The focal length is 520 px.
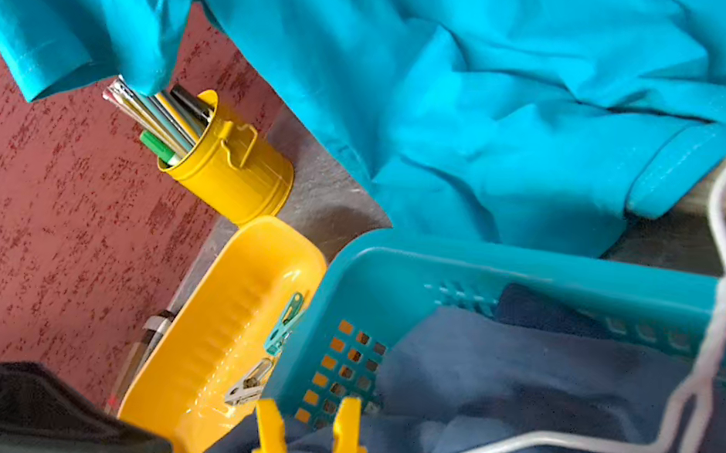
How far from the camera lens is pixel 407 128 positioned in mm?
409

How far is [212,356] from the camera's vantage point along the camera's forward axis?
19.01 inches

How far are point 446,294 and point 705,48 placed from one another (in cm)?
20.5

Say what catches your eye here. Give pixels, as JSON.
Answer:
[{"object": "white wire hanger", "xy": [700, 399]}]

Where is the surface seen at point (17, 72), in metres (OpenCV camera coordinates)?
(-0.190, -0.078, 0.279)

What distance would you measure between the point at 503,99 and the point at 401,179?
0.095 meters

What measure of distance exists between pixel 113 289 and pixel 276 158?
29.0 cm

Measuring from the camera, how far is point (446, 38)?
39.7 centimetres

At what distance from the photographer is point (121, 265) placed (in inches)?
25.80

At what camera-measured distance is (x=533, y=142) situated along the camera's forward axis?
12.86 inches

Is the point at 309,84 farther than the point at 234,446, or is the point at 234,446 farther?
the point at 309,84

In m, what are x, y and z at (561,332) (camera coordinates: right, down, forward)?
(0.075, 0.039, 0.206)

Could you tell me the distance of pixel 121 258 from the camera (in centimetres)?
65.4

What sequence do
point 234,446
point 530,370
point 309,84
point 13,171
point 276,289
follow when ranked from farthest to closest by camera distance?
point 13,171, point 276,289, point 309,84, point 234,446, point 530,370

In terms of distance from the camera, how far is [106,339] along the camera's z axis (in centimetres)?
65.6

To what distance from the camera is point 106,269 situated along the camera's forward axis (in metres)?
0.643

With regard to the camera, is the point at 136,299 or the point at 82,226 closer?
the point at 82,226

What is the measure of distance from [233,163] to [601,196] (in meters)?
0.345
